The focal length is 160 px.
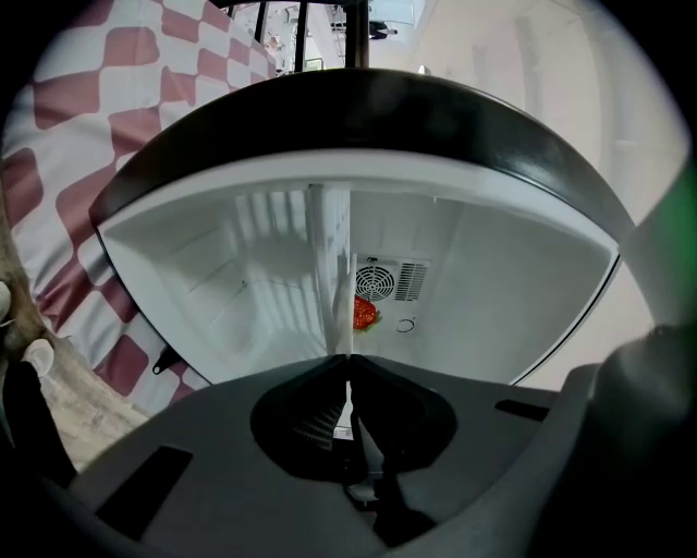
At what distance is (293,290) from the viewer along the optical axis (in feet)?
1.114

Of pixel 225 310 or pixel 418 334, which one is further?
pixel 418 334

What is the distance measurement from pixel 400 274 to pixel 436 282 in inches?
3.06

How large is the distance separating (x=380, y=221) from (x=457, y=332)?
8.53 inches

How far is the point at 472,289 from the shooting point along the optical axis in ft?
0.669

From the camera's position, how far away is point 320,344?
1.254 feet

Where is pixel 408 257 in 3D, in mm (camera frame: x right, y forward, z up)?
(105, 274, 32)

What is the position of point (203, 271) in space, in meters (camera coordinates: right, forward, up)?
(-0.211, 0.194, 0.006)

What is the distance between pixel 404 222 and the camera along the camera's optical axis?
0.794 ft

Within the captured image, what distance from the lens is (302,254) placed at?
0.290 meters

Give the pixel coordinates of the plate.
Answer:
(340, 274)

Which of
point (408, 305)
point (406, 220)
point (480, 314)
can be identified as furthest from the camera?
point (408, 305)

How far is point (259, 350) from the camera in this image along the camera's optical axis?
0.339m

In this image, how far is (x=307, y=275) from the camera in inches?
12.43

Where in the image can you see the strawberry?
(365, 313)

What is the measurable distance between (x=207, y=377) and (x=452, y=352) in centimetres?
40.7

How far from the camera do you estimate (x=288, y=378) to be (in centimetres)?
7.0

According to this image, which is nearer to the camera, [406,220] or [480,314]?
[480,314]

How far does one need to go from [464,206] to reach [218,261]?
15.65 inches
